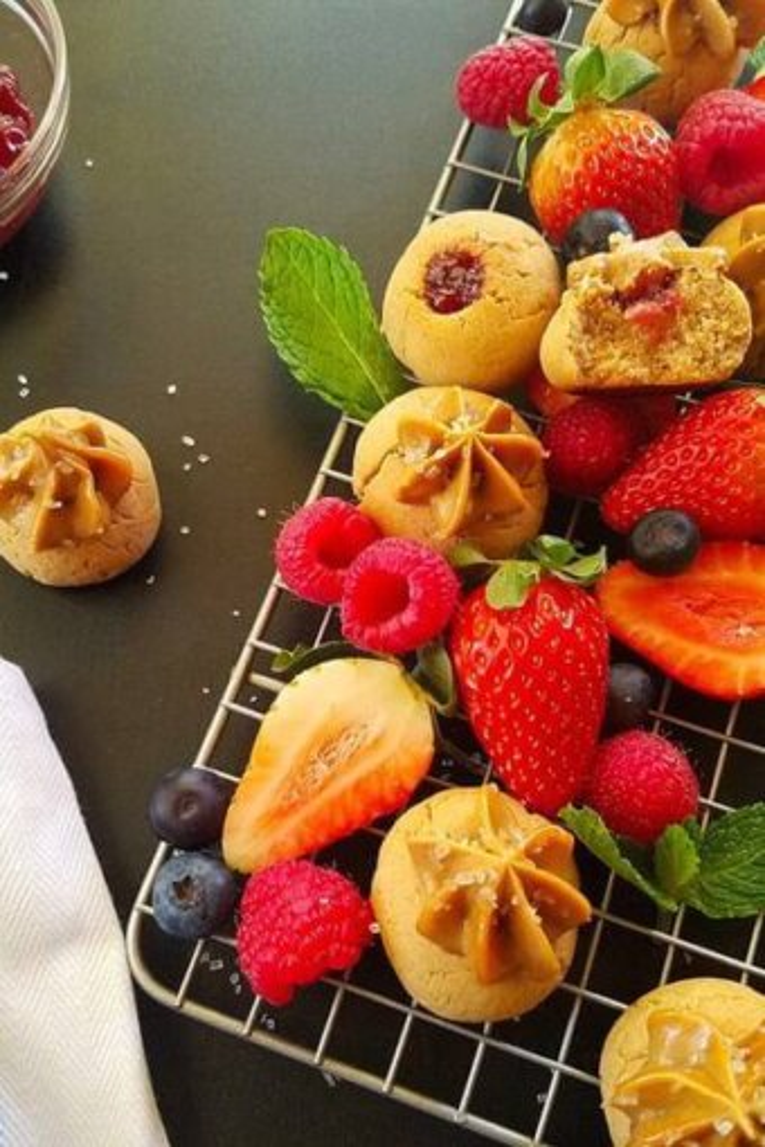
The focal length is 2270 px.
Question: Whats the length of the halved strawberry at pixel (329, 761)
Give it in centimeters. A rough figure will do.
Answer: 5 centimetres

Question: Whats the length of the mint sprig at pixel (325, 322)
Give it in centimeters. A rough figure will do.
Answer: 4 centimetres

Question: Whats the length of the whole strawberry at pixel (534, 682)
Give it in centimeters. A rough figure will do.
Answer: 4 centimetres

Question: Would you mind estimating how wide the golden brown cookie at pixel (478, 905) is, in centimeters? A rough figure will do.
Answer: 4 centimetres

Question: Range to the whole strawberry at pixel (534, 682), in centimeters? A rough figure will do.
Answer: 39 centimetres

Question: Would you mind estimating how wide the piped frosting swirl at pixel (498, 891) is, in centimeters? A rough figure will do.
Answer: 3 centimetres

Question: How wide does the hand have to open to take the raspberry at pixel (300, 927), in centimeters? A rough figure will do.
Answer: 2 centimetres

